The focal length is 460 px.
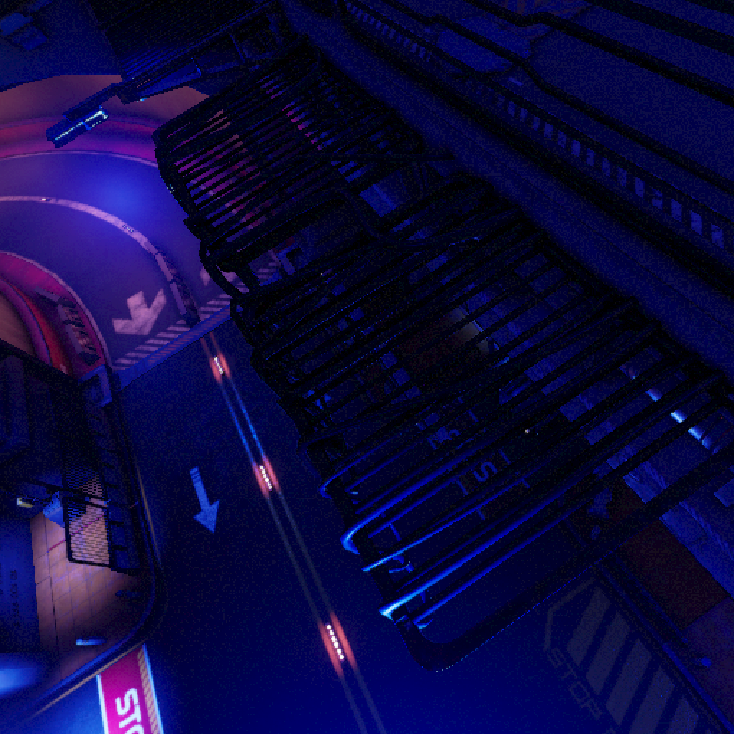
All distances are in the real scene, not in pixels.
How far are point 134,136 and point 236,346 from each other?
73.8 ft

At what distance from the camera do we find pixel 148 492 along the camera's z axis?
19.1 m

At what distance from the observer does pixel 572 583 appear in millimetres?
12835

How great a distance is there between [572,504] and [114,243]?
31.9m

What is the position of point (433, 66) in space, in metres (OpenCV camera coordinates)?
(0.60, -2.64, 4.04)

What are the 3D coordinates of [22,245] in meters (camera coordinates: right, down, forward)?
(-22.21, -7.90, 31.91)

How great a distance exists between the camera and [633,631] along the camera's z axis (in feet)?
38.8

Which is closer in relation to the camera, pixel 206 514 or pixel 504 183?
pixel 504 183

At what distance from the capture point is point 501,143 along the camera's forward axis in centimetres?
330

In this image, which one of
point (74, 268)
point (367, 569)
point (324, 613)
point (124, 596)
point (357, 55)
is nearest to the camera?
point (367, 569)

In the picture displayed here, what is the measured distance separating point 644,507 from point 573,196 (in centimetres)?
191

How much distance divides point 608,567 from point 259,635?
11.0 metres

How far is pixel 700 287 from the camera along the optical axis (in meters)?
2.30

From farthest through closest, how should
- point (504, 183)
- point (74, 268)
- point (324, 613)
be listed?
1. point (74, 268)
2. point (324, 613)
3. point (504, 183)

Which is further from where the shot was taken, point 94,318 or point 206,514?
point 94,318

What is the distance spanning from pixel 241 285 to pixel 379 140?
20158 mm

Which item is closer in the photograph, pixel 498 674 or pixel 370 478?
pixel 498 674

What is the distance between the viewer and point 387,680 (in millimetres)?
13245

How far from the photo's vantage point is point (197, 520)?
17.8 meters

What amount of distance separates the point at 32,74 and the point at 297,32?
852cm

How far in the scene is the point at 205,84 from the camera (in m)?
12.4

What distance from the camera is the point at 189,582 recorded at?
54.9ft

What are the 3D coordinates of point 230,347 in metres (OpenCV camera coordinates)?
(-6.12, -0.89, 21.64)
